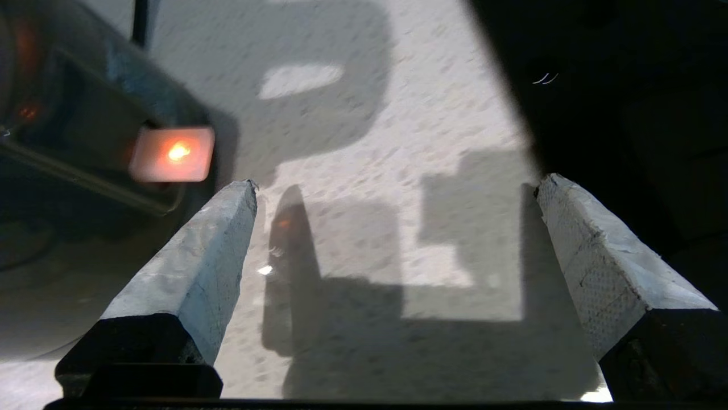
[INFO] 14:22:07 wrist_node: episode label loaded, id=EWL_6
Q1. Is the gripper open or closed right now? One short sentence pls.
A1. The gripper is open, with a wide gap between its two fingers.

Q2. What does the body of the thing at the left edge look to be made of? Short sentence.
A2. It looks like shiny, polished metal.

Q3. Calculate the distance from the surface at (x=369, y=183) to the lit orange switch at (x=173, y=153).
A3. As the crow flies, the surface at (x=369, y=183) to the lit orange switch at (x=173, y=153) is 7.1 centimeters.

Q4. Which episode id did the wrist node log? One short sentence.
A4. The logged episode id is EWL_6.

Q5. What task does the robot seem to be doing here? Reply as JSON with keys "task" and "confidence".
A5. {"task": "possibly reaching toward or operating a shiny appliance on a speckled counter", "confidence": "low"}

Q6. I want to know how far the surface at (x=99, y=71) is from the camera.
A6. As far as I can tell, the surface at (x=99, y=71) is 10.5 centimeters from the camera.

